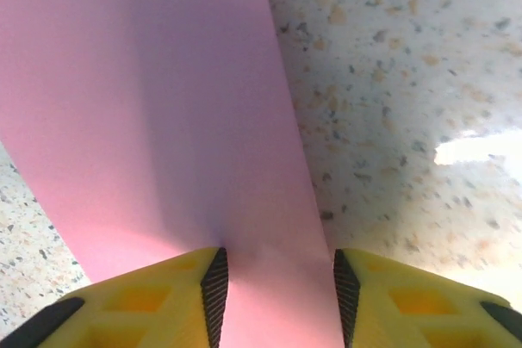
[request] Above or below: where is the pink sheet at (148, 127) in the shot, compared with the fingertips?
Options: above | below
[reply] above
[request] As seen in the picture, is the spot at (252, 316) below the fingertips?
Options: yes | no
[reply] yes
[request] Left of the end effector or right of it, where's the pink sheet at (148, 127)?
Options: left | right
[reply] left
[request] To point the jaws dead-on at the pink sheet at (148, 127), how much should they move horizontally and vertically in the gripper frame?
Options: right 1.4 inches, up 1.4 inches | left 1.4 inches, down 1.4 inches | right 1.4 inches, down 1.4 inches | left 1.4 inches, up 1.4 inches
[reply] left 1.4 inches, up 1.4 inches
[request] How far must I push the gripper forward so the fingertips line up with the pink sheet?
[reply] 0.5 inches.
